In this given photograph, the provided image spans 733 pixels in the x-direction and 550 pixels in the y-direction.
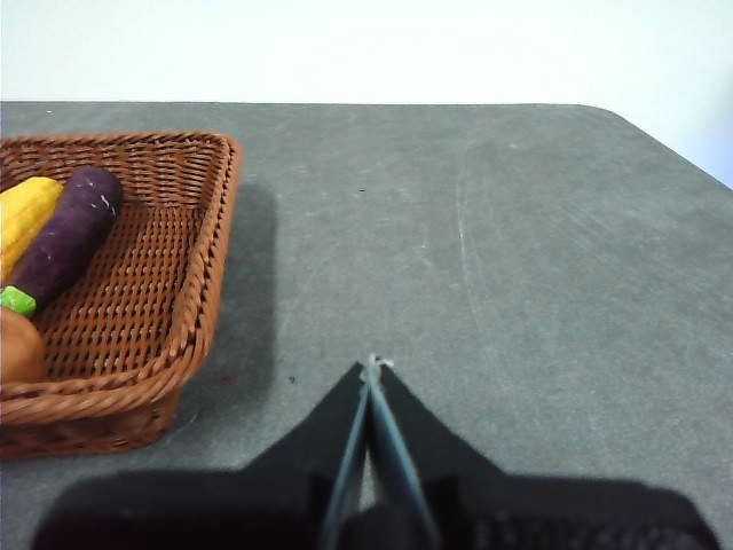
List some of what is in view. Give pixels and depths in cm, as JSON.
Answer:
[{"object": "eggplant", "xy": [67, 235], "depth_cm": 31.5}, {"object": "potato", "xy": [17, 350], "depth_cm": 22.7}]

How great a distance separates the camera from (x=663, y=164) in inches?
22.73

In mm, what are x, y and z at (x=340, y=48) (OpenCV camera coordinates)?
(-45, -289, 666)

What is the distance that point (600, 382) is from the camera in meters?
0.297

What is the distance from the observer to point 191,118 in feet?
2.096

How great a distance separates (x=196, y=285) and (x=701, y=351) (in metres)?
0.300

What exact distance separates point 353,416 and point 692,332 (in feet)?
1.043

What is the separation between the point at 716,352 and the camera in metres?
0.322

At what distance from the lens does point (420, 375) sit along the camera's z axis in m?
0.297

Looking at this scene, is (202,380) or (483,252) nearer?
(202,380)

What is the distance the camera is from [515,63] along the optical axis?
69.1 cm

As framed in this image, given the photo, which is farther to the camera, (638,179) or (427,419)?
(638,179)

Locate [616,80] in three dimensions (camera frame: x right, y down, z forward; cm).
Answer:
(33.1, -26.5, 71.3)

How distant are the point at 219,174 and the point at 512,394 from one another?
238 mm

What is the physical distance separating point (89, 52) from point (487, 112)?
51.6 centimetres

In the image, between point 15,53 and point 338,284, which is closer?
point 338,284

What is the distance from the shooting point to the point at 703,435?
0.882ft

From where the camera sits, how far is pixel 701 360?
1.036 ft
